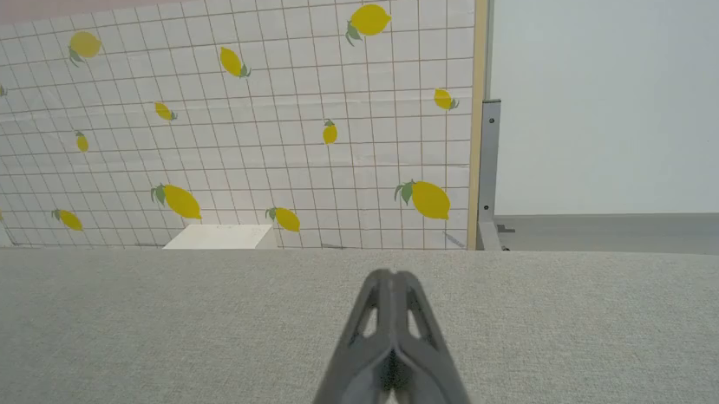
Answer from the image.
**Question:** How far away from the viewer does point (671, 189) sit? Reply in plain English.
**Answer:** Point (671, 189) sits about 0.985 m away.

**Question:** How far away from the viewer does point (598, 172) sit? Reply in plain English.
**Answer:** Point (598, 172) sits about 1.004 m away.

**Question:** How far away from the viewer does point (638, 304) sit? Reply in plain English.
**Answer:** Point (638, 304) sits about 0.315 m away.

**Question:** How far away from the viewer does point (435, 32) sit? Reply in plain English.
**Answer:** Point (435, 32) sits about 0.793 m away.

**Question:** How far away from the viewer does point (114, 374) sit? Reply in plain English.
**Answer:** Point (114, 374) sits about 0.290 m away.

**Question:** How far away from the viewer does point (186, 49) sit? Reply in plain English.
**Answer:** Point (186, 49) sits about 0.892 m away.

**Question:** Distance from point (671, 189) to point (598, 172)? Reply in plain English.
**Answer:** It comes to 0.178 m.

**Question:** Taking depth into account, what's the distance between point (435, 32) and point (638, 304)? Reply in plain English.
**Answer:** Looks like 0.618 m.

